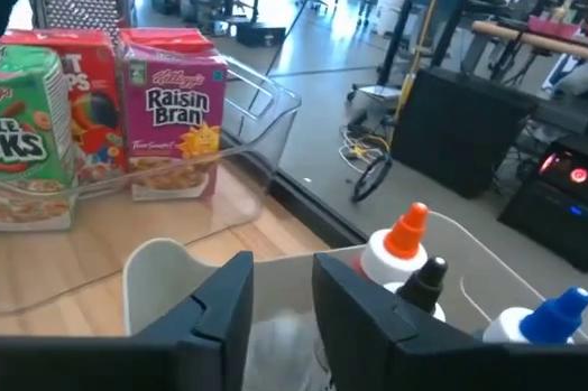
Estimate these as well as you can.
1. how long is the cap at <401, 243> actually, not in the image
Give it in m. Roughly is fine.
It comes to about 0.03m.
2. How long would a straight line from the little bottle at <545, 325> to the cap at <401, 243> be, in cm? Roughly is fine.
approx 6cm
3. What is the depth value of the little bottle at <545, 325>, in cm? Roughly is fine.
Roughly 14cm from the viewpoint.
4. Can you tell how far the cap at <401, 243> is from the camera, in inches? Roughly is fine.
7in, roughly.
